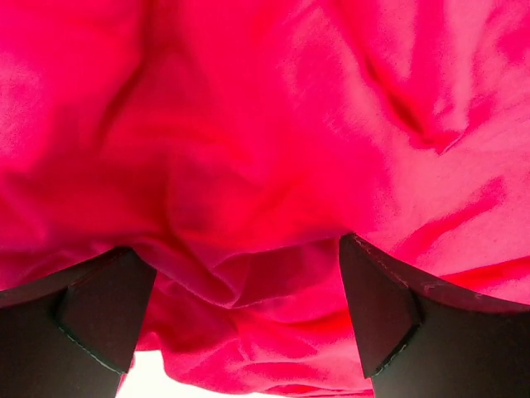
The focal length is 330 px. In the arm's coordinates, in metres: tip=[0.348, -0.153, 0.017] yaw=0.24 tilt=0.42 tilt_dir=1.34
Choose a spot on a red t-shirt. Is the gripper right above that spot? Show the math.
Red t-shirt: at (265, 124)
Where the gripper would land: (247, 238)
Gap right in the picture ≈ 0.008 m
Gap up in the picture ≈ 0.051 m
Picture right, in the arm's axes = (cos(yaw), sin(yaw)) = (cos(0.24), sin(0.24)) = (0.971, 0.238)
Picture up, in the arm's axes = (-sin(yaw), cos(yaw)) = (-0.238, 0.971)
Move = gap right × picture right + gap up × picture up = 0.008 × (0.971, 0.238) + 0.051 × (-0.238, 0.971) = (-0.004, 0.051) m
New position = tip + move = (0.348, -0.153) + (-0.004, 0.051) = (0.344, -0.102) m
Distance to move = √((-0.004)² + 0.051²) = 0.051 m
Lined up (within 0.02 m)? 0.051 ≥ 0.02, so no
